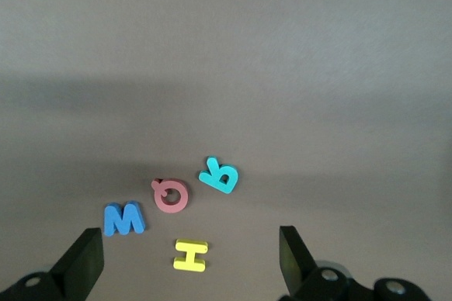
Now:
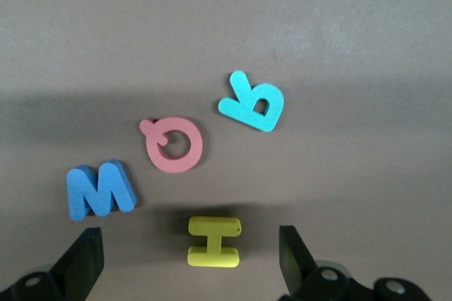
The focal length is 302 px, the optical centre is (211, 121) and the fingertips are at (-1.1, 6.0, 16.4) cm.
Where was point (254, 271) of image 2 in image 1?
[214, 274]
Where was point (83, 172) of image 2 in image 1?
[114, 207]
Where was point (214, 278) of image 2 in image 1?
[189, 277]
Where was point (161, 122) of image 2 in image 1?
[164, 183]
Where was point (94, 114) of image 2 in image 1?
[124, 173]
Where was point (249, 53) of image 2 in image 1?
[219, 146]
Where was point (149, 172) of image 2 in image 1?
[155, 210]
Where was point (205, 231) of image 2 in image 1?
[185, 248]
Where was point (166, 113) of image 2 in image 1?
[168, 176]
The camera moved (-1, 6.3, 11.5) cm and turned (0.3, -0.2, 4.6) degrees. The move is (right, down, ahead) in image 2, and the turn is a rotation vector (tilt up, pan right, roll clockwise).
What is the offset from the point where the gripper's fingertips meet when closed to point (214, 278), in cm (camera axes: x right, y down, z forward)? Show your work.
In image 1: (189, 277)
Lens distortion: small
With the camera's turn undone = (189, 277) rotated by (-0.3, 0.2, -4.6) degrees = (203, 280)
Shift in x = 203 − 214 = -11 px
Pixels from centre = 203 − 211 = -8 px
Depth = (focal length × move right − pixels from centre × move ahead) / shift = (302 × (-1) − (-8) × 11.5) / (-11) = (-302 − (-92)) / (-11) = -210 / (-11) = 19.1 cm
Right of the camera ≈ 0.2 cm
Down from the camera ≈ 10.1 cm
From the fingertips = (right, down, depth) − fingertips = (0.2, 10.1, 19.1) − (-1.1, 6.0, 16.4) = (1.3, 4.1, 2.7) cm
Between the fingers? no
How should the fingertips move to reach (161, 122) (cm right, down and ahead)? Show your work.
In image 1: (164, 183)
Lens distortion: small
With the camera's turn undone = (164, 183) rotated by (-0.3, 0.2, -4.6) degrees = (170, 188)
Shift in y = 188 − 122 = 66 px
Pixels from centre = 188 − 121 = 67 px
Depth = (focal length × move down − pixels from centre × move ahead) / shift = (302 × 6.3 − 67 × 11.5) / 66 = (1902.6 − 770.5) / 66 = 1132.1 / 66 = 17.2 cm
Right of the camera = (x − centre x) × depth / focal length = (161 − 211) × 17.2 / 302 = -2.8 cm
Down from the camera = (y − centre y) × depth / focal length = (122 − 121) × 17.2 / 302 = 0.1 cm
From the fingertips = (right, down, depth) − fingertips = (-2.8, 0.1, 17.2) − (-1.1, 6.0, 16.4) = (-1.7, -5.9, 0.8) cm
Between the fingers? no
